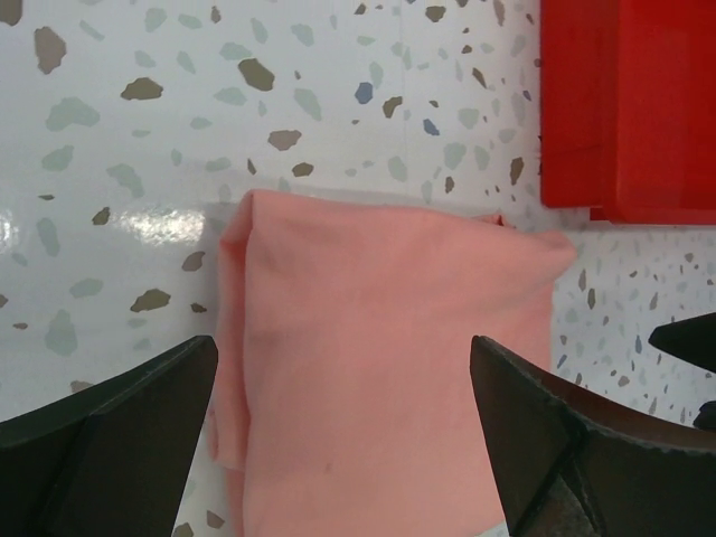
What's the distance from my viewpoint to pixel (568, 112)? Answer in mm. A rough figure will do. 339
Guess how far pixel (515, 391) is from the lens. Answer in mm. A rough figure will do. 104
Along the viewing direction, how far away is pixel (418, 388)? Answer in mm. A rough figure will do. 278
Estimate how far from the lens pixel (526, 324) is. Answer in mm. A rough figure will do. 333
